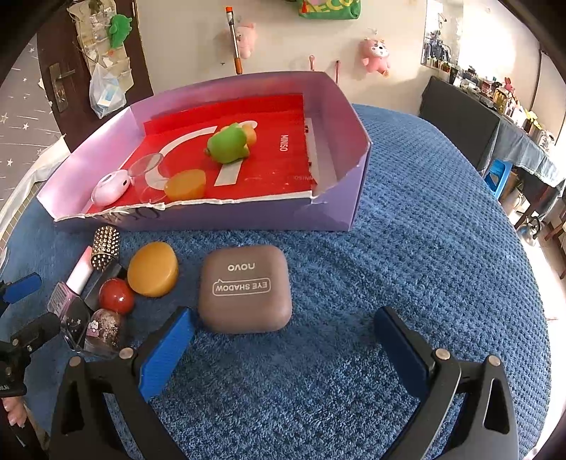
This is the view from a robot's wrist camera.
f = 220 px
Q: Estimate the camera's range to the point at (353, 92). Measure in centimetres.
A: About 101.7 centimetres.
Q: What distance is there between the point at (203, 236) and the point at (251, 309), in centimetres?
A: About 7.3 centimetres.
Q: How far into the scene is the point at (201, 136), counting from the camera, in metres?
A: About 0.243 metres.
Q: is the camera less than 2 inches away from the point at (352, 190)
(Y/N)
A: N.
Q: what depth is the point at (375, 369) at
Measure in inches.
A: About 3.6 inches.
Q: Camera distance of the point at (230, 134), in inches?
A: About 6.7 inches.
